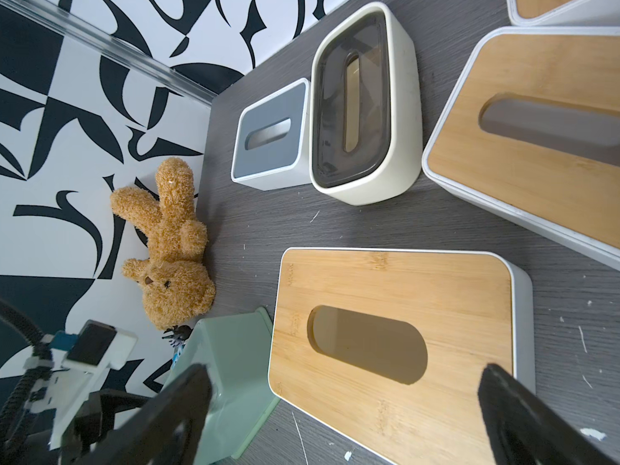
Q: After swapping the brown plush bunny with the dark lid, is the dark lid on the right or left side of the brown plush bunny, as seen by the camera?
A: Left.
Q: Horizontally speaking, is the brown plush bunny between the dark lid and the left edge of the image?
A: Yes.
